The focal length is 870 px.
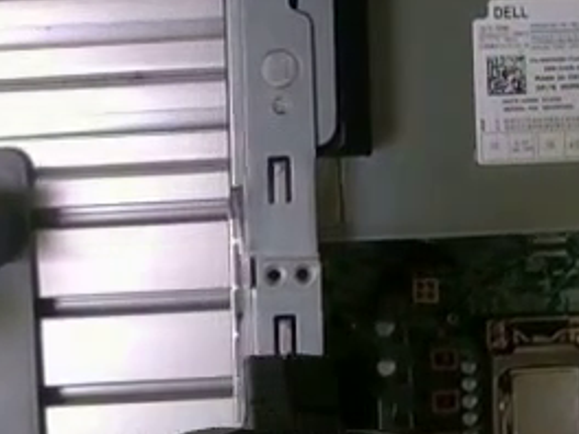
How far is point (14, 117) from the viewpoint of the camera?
0.367 metres

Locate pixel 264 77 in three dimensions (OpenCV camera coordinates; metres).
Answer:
(-0.006, -0.033, 0.205)

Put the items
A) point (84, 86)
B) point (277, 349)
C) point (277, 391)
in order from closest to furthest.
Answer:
point (277, 391) → point (277, 349) → point (84, 86)

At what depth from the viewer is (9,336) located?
37.5cm

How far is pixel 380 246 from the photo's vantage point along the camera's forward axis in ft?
1.227

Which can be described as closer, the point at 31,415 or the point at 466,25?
the point at 466,25

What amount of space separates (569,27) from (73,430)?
0.272 m

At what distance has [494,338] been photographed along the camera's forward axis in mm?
381

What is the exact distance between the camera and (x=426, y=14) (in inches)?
8.72

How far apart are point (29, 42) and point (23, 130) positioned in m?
0.038

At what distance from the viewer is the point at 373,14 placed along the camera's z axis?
8.66 inches

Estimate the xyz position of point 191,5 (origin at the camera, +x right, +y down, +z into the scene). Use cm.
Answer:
(-4.2, -9.2, 36.7)

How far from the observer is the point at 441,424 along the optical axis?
1.260 feet

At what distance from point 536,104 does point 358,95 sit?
0.162 ft

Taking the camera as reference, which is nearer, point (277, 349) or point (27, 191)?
point (277, 349)

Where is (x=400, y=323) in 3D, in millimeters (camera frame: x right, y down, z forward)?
(46, 44, 379)

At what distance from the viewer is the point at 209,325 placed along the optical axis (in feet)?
1.267

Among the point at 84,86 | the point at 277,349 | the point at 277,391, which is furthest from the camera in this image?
the point at 84,86

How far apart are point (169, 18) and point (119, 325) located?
13.6 cm

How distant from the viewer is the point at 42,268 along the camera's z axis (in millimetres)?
377

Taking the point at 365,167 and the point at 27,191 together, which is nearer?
the point at 365,167

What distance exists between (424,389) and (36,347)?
0.168 meters
